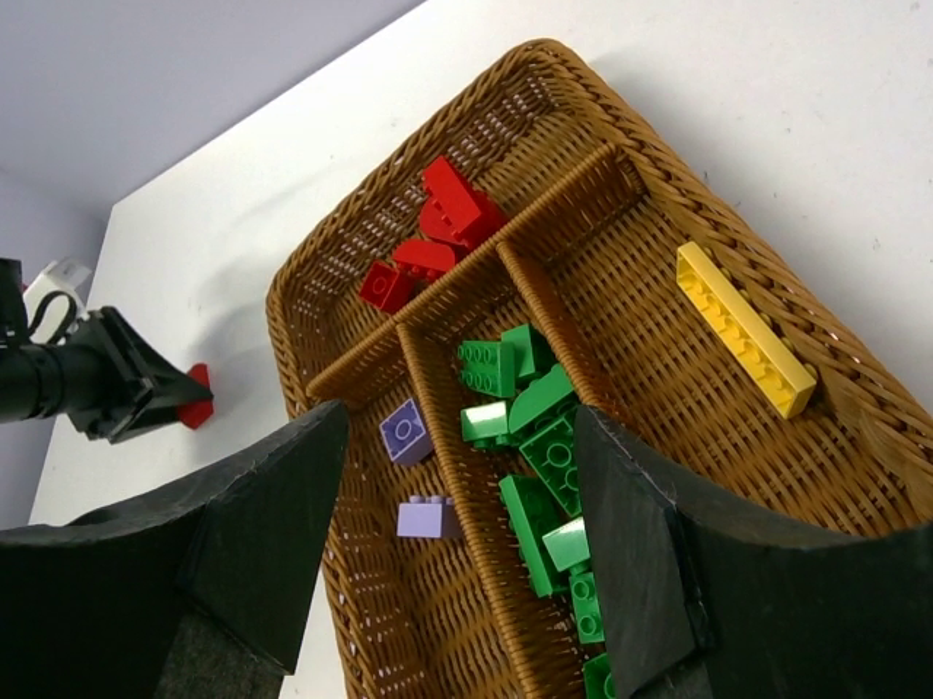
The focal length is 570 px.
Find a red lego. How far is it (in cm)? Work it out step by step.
Position in the image: (387, 287)
Opposite edges: (377, 306), (397, 269)
Span in the image = √((397 - 377)² + (306 - 269)²) = 42 px
Physical span ≈ 3.2 cm
Distance from the camera = focal length · physical span / span in the image = 570 · 3.2 / 42 = 43.4 cm
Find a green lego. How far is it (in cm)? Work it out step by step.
Position in the image: (532, 513)
Opposite edges: (521, 476), (557, 592)
Span in the image = √((557 - 521)² + (592 - 476)²) = 121 px
Physical span ≈ 6.0 cm
Distance from the camera = focal length · physical span / span in the image = 570 · 6.0 / 121 = 28.3 cm
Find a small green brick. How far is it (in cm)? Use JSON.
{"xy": [487, 372], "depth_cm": 33.5}
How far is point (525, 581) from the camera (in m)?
0.291
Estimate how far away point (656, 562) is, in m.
0.080
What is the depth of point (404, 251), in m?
0.410
